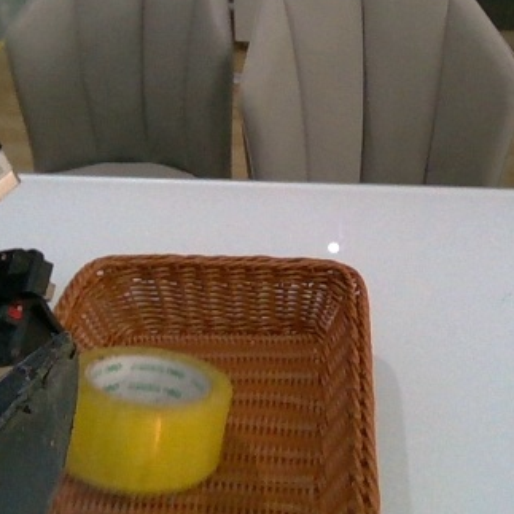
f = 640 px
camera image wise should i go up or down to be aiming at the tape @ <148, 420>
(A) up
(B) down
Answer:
B
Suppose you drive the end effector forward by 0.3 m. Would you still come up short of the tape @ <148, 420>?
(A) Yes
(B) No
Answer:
B
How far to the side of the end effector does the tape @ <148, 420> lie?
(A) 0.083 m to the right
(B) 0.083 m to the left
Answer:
B
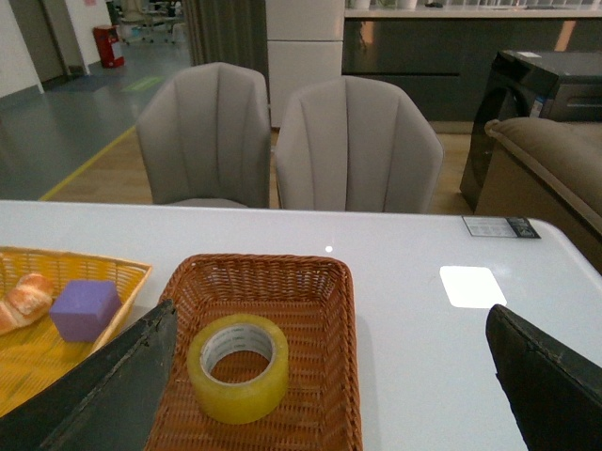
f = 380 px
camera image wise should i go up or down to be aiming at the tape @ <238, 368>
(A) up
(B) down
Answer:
B
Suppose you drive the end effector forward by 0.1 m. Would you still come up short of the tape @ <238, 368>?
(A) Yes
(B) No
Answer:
A
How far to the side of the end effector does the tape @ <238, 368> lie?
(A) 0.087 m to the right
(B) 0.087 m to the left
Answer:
B
